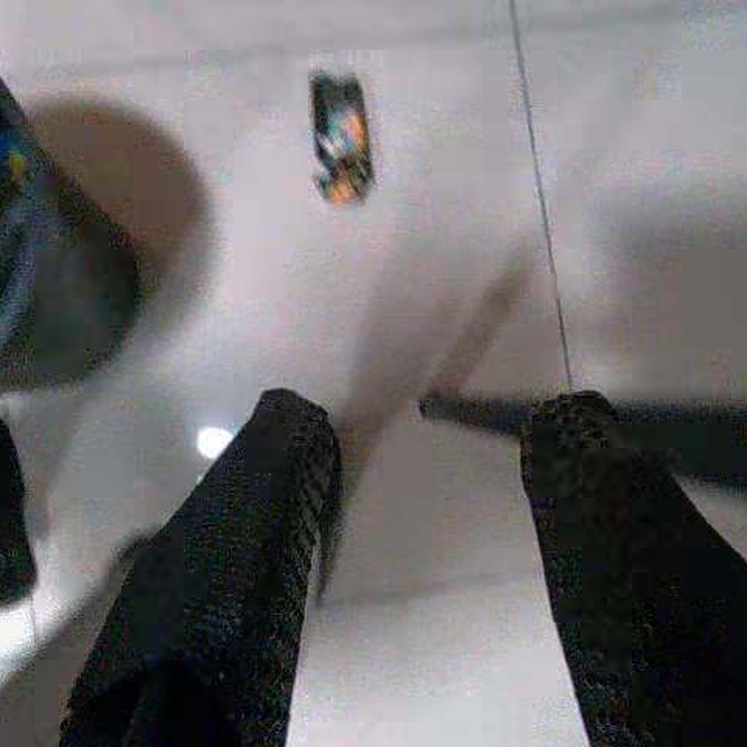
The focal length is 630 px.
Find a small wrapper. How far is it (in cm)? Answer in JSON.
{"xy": [343, 137], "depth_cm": 60.6}
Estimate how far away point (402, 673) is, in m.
0.611
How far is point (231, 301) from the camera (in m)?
0.618
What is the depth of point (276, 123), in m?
0.622
